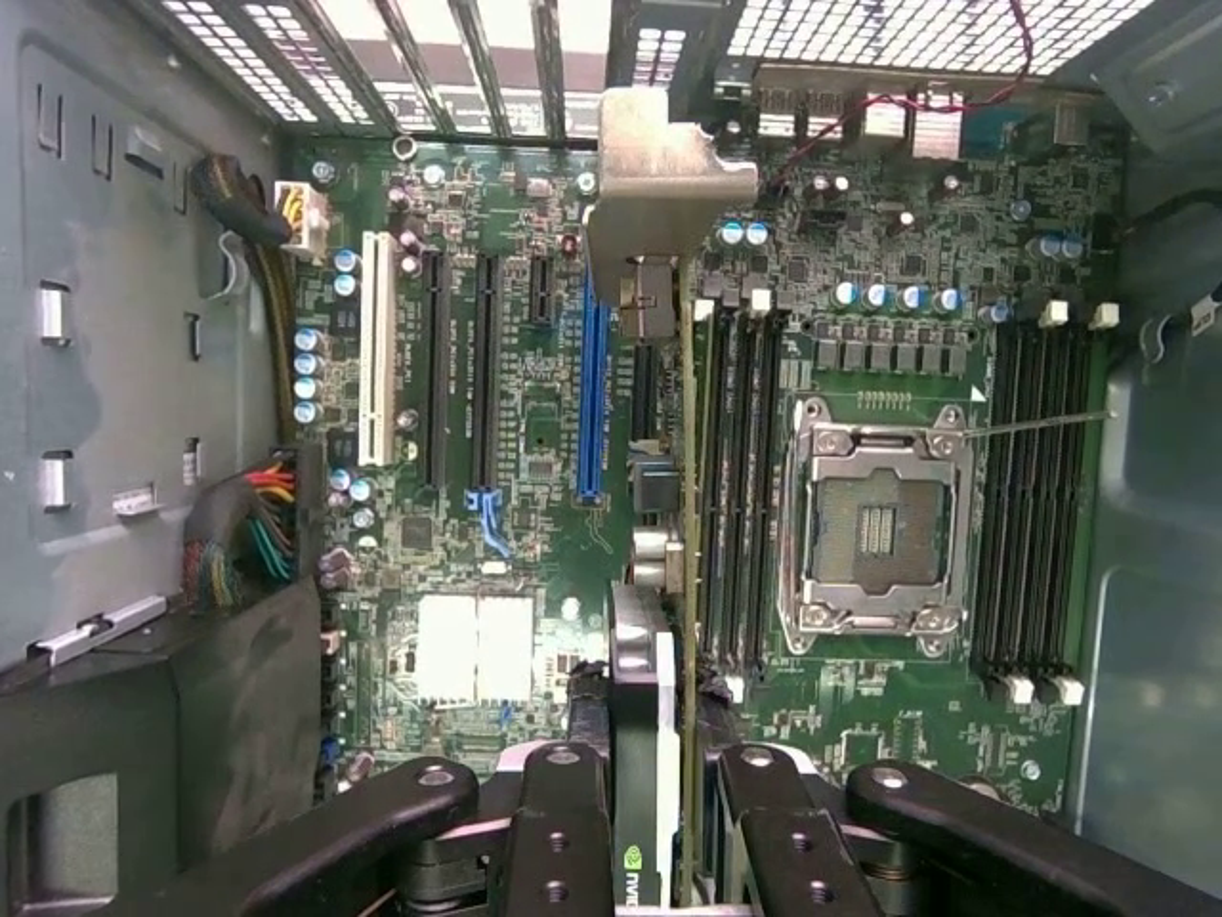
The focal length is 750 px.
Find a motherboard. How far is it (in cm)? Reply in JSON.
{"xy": [898, 306], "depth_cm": 29.3}
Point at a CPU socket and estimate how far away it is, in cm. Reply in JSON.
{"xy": [875, 497], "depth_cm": 29.8}
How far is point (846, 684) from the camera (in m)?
0.307
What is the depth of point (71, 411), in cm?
17.8
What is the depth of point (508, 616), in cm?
29.6
